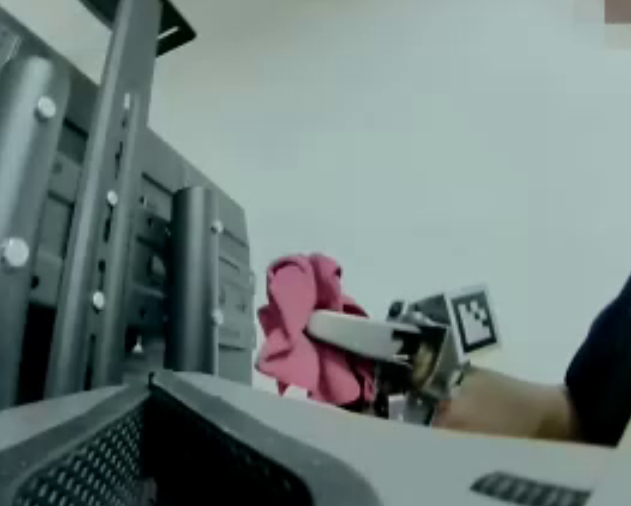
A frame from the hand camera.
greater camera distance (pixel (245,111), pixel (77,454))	pixel (245,111)
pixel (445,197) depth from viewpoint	87 centimetres
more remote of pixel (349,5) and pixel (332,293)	pixel (349,5)
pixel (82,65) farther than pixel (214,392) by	135 centimetres
